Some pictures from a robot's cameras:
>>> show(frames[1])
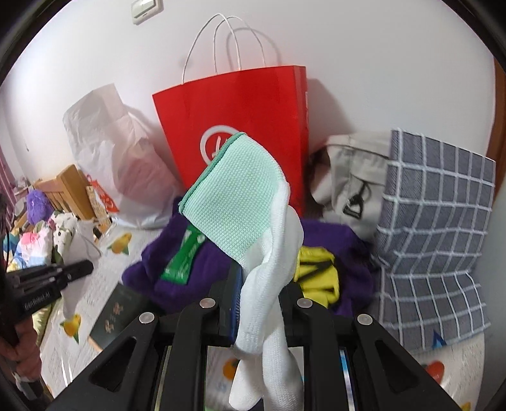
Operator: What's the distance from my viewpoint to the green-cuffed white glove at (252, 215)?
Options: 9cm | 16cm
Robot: 9cm
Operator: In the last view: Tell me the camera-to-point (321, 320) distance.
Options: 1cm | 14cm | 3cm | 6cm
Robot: 6cm
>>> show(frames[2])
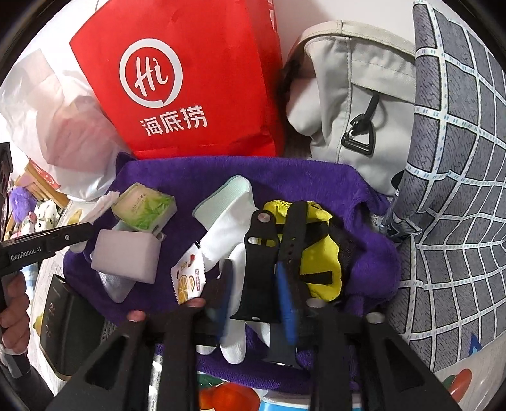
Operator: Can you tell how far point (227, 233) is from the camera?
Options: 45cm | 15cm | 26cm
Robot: 15cm
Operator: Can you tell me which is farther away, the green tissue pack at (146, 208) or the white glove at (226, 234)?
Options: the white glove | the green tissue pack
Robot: the green tissue pack
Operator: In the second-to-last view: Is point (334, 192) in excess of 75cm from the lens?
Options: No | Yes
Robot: No
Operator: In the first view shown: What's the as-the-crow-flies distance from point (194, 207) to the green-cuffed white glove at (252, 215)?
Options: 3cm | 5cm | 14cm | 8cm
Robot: 3cm
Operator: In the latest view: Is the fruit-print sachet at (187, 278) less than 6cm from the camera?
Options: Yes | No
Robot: No
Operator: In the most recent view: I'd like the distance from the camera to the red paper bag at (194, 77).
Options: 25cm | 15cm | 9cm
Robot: 15cm
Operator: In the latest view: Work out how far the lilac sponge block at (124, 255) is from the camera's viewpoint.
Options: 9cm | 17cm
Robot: 17cm
